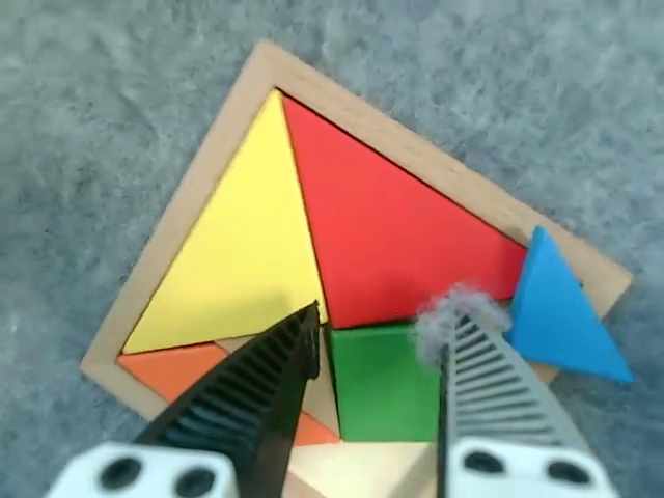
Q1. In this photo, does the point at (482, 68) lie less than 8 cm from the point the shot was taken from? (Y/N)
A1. N

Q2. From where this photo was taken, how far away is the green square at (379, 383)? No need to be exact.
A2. approximately 14 cm

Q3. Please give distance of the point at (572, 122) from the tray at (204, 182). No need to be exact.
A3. approximately 11 cm

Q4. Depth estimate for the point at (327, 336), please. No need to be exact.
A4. approximately 14 cm

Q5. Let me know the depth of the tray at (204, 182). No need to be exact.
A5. approximately 14 cm

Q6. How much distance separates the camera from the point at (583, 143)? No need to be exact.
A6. approximately 13 cm

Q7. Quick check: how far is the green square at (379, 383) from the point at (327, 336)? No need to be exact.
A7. approximately 2 cm

